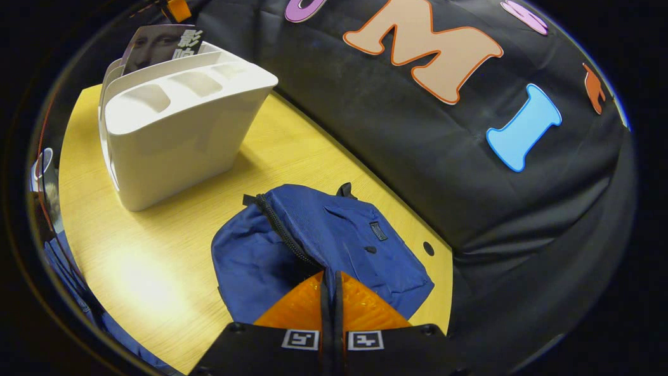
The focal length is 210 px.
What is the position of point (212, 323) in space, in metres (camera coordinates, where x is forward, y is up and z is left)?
(0.160, -0.192, 0.152)

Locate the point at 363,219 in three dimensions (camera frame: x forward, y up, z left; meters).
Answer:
(0.440, -0.080, -0.065)

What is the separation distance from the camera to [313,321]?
7.6 centimetres

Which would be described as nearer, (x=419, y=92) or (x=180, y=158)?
(x=180, y=158)

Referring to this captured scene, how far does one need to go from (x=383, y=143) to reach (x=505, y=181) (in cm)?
44.5

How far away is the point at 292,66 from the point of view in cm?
62.9

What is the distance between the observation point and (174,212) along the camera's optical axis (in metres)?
0.235

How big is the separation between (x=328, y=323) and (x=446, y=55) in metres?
0.669

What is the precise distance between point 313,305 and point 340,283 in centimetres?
3.1

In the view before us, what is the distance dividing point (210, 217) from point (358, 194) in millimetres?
401

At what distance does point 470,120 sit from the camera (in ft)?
1.515

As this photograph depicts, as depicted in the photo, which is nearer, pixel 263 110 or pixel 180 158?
pixel 180 158

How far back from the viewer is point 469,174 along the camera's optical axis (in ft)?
1.772

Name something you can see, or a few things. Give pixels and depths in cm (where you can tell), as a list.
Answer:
- schoolbag (334, 235)
- bookshelf (182, 127): 17.8 cm
- book (160, 45)

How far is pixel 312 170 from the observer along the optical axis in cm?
52.3

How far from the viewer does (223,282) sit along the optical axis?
197mm

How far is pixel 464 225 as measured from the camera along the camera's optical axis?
2.046 feet

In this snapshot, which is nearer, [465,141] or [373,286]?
[373,286]
